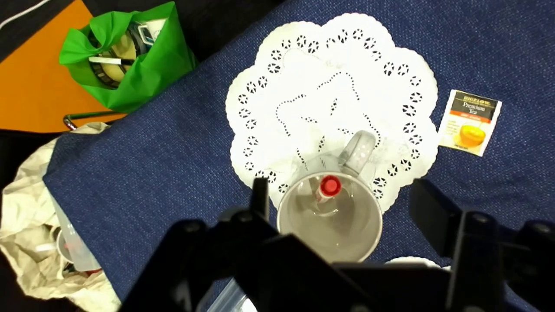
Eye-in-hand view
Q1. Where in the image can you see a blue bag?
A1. blue bag not visible

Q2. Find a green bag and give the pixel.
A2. [143, 64]

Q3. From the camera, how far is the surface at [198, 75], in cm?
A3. 39.0

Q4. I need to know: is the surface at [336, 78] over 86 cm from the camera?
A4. no

